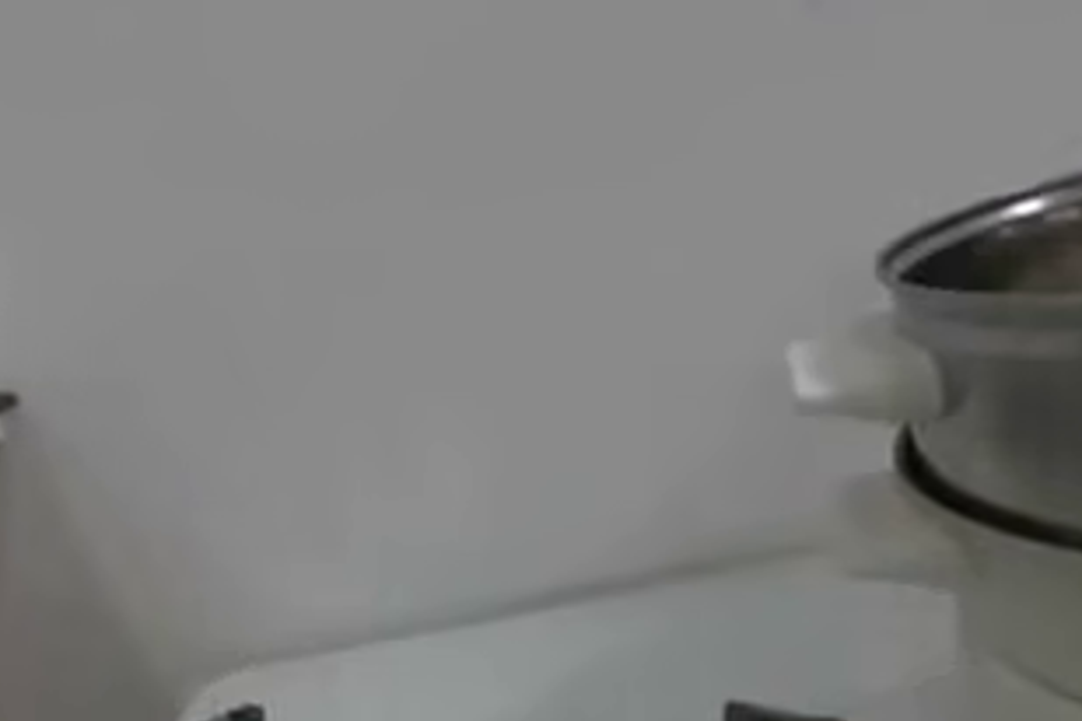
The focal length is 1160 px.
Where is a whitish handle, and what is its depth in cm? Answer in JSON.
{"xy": [866, 379], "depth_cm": 37.9}
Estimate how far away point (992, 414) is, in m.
0.346
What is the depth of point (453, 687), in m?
0.697
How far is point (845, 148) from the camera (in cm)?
68.8
